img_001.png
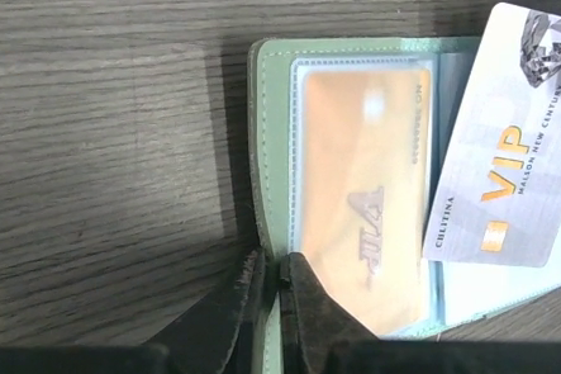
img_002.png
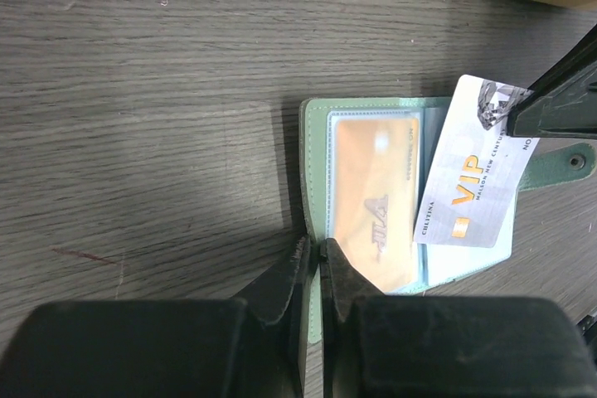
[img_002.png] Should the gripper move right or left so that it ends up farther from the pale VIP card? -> Left
